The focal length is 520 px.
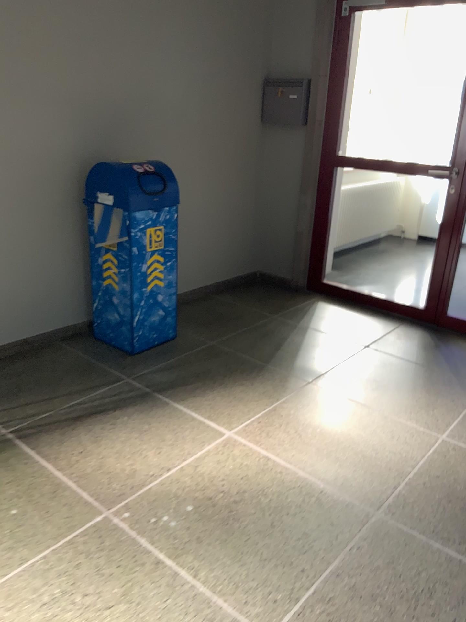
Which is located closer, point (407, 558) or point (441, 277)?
point (407, 558)

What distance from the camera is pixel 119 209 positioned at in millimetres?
2793

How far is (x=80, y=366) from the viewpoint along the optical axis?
9.51 feet

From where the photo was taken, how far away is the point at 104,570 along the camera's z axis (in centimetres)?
165

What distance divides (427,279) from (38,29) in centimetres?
291

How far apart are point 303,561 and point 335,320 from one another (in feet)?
7.29

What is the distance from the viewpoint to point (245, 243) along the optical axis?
4.46 metres

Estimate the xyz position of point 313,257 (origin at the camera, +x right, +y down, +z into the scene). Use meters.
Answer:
(0.65, -0.42, 4.25)

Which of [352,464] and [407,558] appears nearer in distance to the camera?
[407,558]

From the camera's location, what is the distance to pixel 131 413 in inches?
99.0

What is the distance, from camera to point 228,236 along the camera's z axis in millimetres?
4266

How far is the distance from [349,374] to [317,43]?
2.45m

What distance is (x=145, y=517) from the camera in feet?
6.14

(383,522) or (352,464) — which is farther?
(352,464)

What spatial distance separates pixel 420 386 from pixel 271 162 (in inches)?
87.8

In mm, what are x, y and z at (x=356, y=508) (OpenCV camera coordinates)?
(464, 750, 1972)

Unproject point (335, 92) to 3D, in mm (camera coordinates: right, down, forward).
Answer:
(750, -1610, 3877)

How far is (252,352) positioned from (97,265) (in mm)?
1062

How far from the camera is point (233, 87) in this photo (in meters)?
3.86

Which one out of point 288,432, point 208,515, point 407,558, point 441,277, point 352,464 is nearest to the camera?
point 407,558

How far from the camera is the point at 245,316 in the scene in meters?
3.75

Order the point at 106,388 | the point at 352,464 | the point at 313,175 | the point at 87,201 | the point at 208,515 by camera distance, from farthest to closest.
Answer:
the point at 313,175, the point at 87,201, the point at 106,388, the point at 352,464, the point at 208,515

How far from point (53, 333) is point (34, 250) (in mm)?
534
